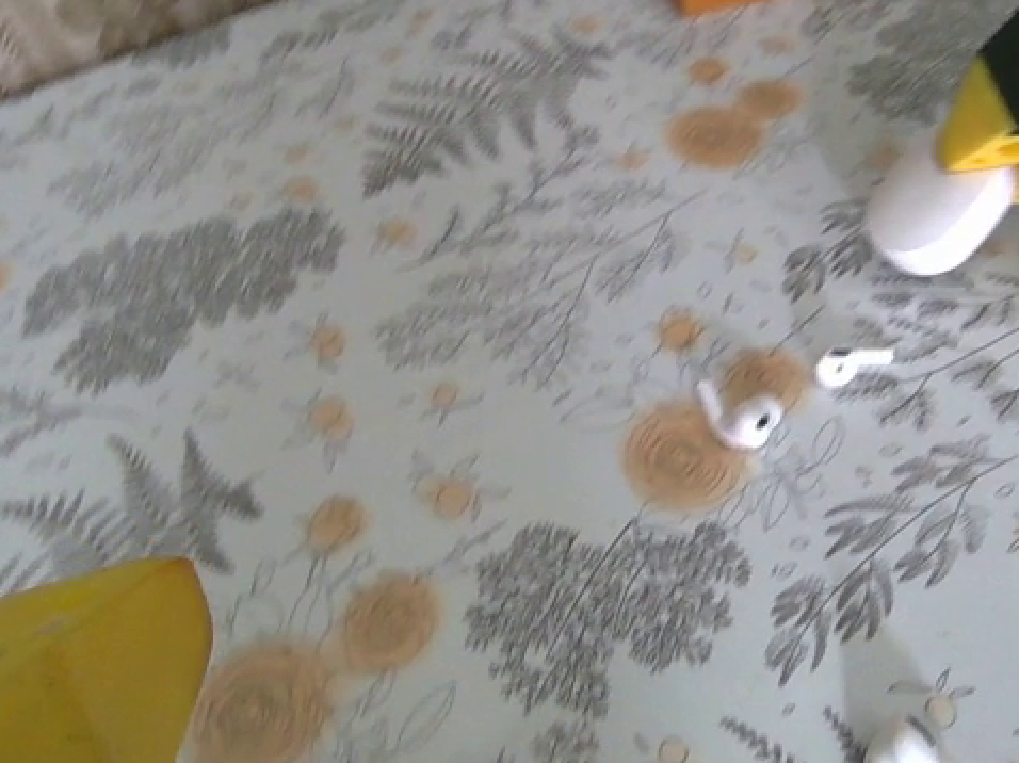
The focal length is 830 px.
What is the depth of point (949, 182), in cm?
30.2
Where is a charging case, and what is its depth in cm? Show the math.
Pixel: (928, 218)
Edge pixels: (891, 169), (985, 240)
Span in the image = sqrt((985 - 891)^2 + (240 - 169)^2) = 118 px
True span: about 4.4 cm
Depth = focal length * true span / span in the image = 830 * 4.4 / 118 = 30.9 cm
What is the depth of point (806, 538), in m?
0.259
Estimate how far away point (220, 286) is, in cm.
34.3
